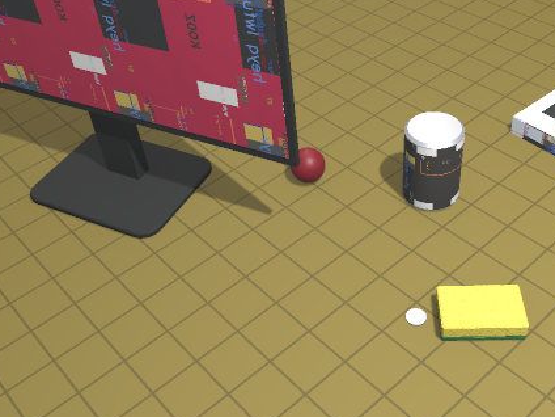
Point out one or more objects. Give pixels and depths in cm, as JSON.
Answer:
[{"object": "ball", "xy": [309, 165], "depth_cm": 94.2}, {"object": "can", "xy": [432, 160], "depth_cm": 85.1}, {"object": "sponge", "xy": [481, 312], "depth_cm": 75.6}]

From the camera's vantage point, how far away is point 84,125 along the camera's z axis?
1130 millimetres

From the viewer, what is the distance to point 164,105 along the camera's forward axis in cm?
85.3

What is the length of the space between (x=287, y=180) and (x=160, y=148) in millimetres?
204

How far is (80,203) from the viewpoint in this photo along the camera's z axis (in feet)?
3.198

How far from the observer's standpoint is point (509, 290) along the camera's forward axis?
30.49 inches

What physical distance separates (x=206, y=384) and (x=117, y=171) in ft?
1.263

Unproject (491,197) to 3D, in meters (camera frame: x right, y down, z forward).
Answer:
(0.282, -0.015, 0.920)

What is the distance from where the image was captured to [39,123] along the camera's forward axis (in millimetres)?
1144

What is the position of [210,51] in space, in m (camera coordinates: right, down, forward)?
(-0.072, -0.168, 0.758)

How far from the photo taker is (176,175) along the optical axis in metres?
1.001

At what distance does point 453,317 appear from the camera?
0.755 meters

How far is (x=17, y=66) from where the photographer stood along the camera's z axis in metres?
0.946

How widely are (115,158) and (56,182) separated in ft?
0.316
